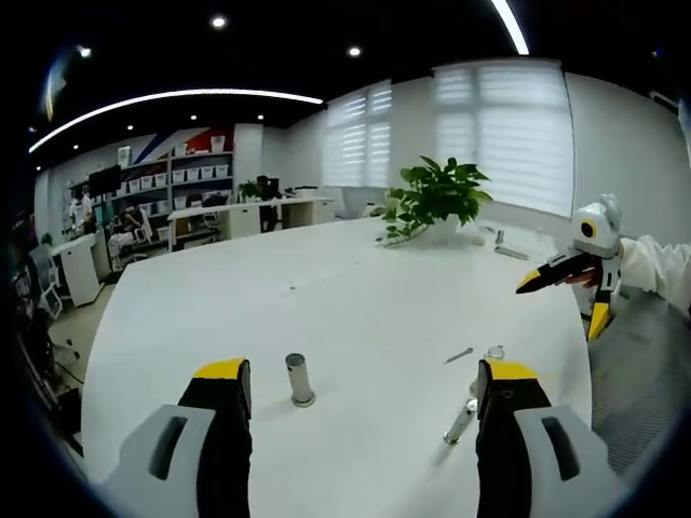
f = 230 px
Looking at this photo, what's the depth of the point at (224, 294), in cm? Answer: It's 42.6 centimetres away.
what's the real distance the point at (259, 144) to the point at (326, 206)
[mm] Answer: It comes to 2881 millimetres.
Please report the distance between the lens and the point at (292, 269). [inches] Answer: The depth is 23.0 inches.
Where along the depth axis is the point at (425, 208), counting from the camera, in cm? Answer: I'd say 82.4 centimetres.
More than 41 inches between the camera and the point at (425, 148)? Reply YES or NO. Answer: YES
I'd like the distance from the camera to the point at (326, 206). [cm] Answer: About 314.1 centimetres from the camera.
